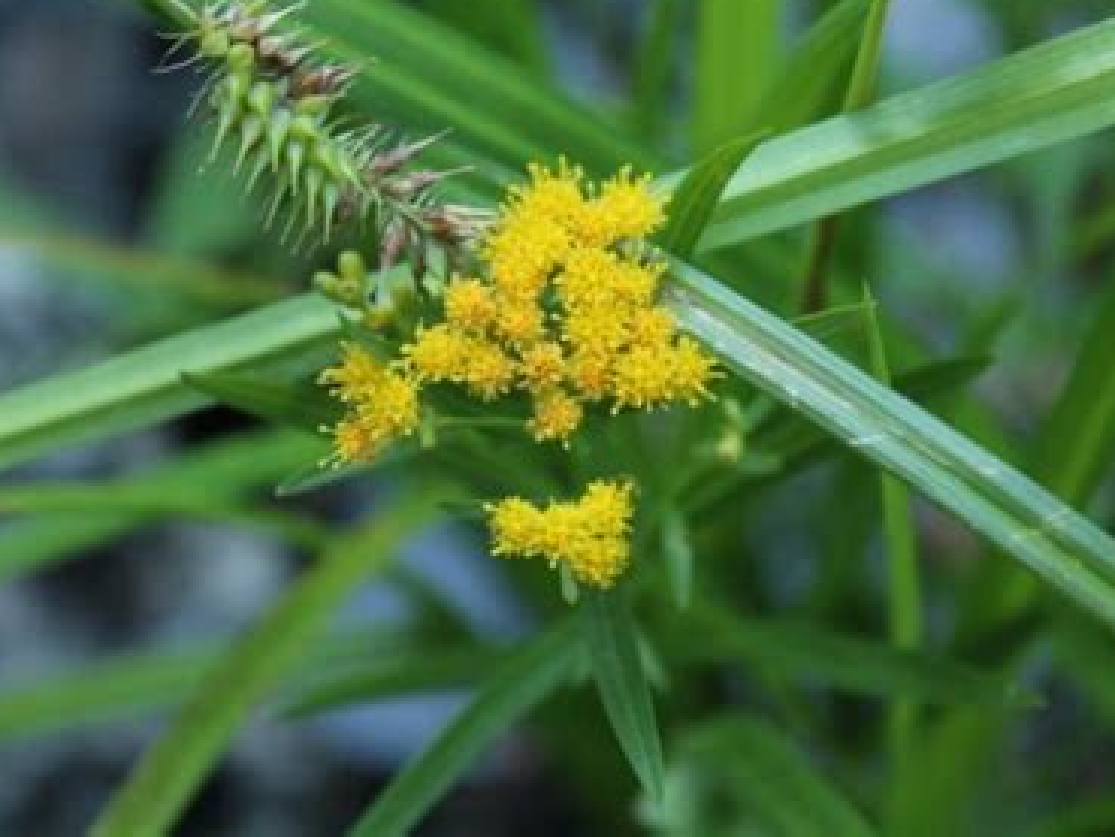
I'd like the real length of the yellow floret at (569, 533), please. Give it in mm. about 11mm
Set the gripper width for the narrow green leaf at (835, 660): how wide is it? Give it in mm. about 5mm
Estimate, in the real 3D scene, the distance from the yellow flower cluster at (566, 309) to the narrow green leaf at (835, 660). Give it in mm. about 72mm
